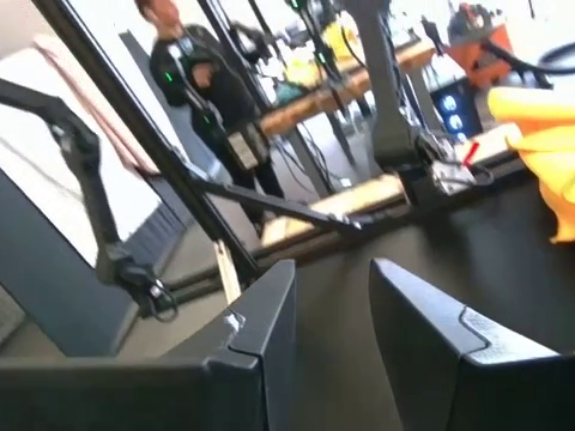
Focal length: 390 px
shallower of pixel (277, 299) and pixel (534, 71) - Pixel (277, 299)
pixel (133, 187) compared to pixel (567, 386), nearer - Pixel (567, 386)
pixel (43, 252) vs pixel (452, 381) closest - Pixel (452, 381)
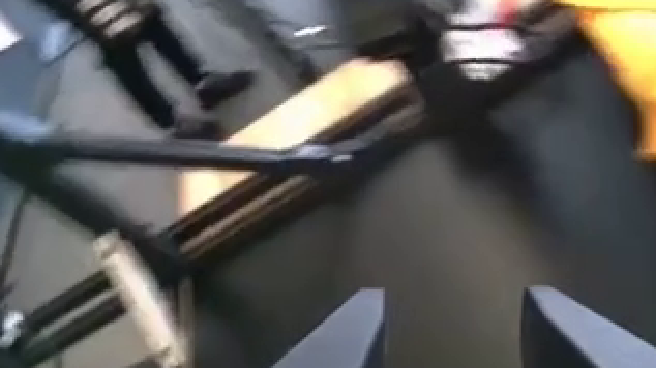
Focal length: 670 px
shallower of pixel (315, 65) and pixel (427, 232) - Pixel (427, 232)
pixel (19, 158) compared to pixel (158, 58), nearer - Pixel (19, 158)
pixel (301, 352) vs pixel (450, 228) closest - Pixel (301, 352)
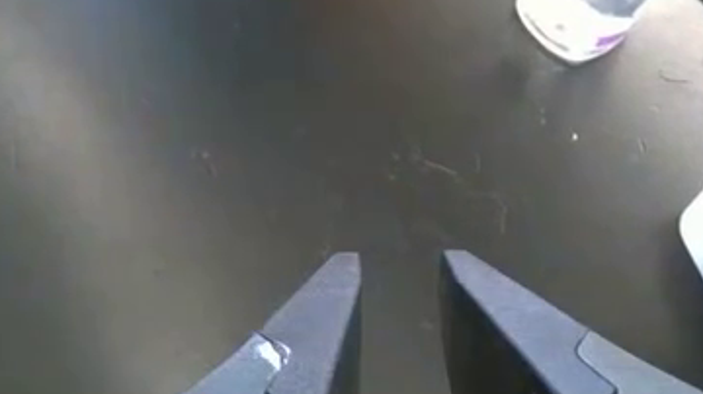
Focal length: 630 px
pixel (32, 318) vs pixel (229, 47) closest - Pixel (32, 318)
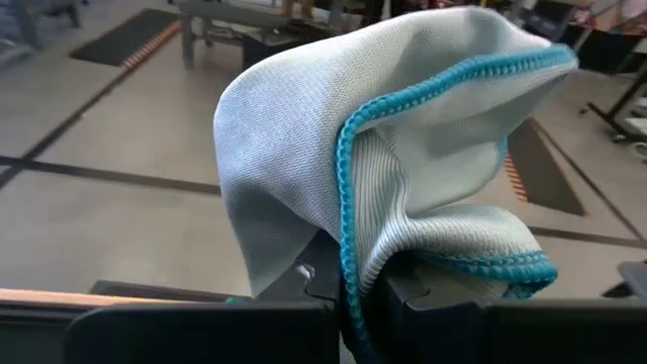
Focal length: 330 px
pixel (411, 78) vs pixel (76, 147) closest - Pixel (411, 78)
